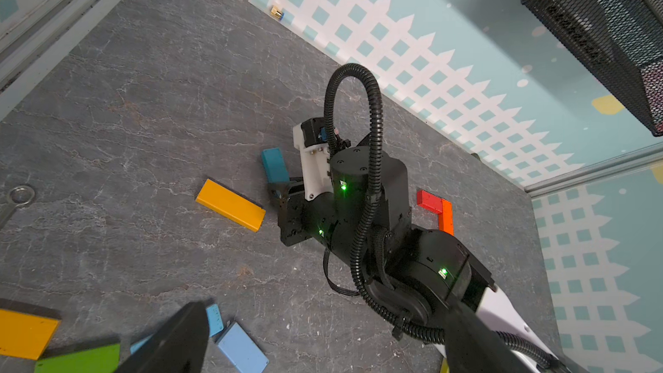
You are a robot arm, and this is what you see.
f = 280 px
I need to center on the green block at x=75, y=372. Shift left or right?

left

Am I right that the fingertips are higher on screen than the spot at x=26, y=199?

no

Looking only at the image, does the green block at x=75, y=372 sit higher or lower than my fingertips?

lower

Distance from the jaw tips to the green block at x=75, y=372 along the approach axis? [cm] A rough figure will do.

~9 cm

